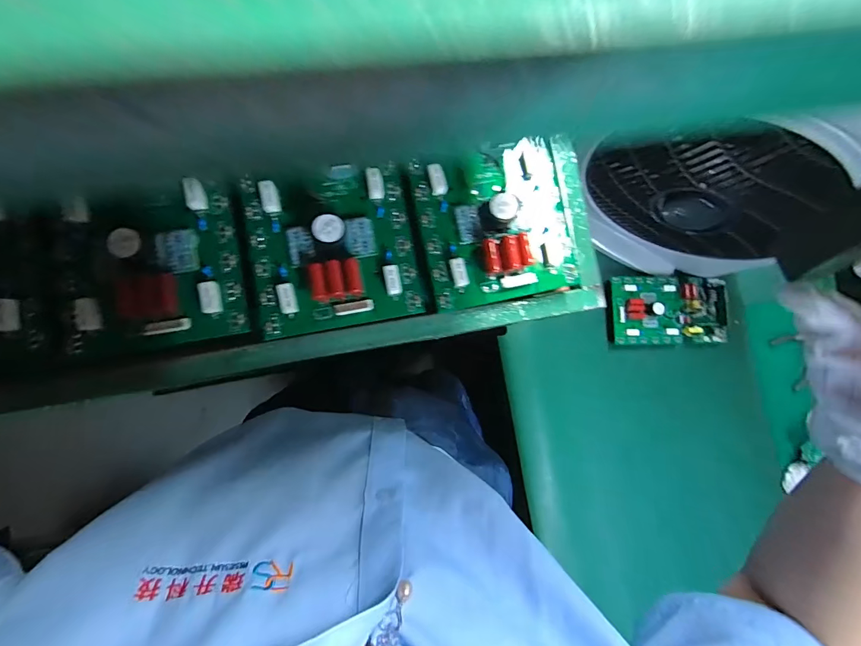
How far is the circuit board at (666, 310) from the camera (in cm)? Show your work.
Opposite edges: (606, 312), (727, 307)
Actual size: about 22.1 cm
Apparent size = sqrt((727 - 606)^2 + (312 - 307)^2) = 121 px
Focal length: about 400 px
Depth = focal length * actual size / apparent size = 400 * 22.1 / 121 = 73.1 cm
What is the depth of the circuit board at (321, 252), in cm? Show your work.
Opposite edges: (247, 260), (413, 235)
Actual size: about 12.7 cm
Apparent size = sqrt((413 - 247)^2 + (260 - 235)^2) = 168 px
Depth = focal length * actual size / apparent size = 400 * 12.7 / 168 = 30.2 cm
